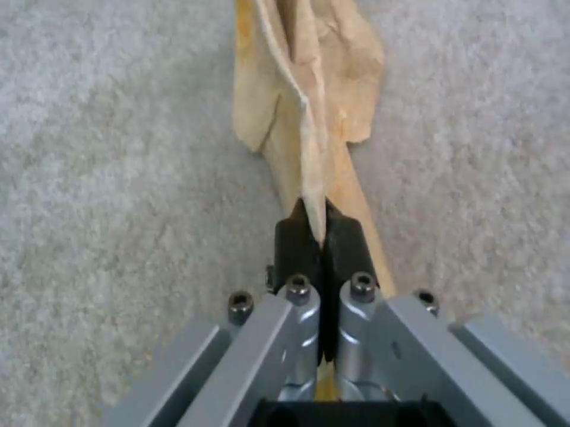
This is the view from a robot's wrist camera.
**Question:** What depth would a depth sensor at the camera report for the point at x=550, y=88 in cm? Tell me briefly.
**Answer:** 17.1 centimetres from the camera.

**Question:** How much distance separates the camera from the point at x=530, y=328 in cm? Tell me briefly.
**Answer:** Looks like 15.8 centimetres.

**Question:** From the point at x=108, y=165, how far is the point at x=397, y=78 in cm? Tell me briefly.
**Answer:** Close to 16.8 centimetres.

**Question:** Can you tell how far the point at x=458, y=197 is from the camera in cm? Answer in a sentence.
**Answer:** The depth is 16.3 centimetres.

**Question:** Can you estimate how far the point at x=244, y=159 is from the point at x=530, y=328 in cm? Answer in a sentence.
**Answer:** The distance is about 17.2 centimetres.

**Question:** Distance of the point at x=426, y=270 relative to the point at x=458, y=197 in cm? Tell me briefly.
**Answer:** Around 3.7 centimetres.

